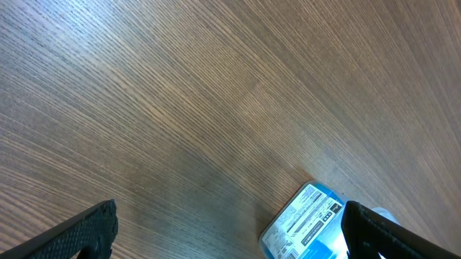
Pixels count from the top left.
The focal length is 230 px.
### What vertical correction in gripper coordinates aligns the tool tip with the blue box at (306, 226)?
Down by 142 millimeters

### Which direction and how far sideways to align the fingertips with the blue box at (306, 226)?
Right by 86 millimeters

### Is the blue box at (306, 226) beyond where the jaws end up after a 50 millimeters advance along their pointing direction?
Yes

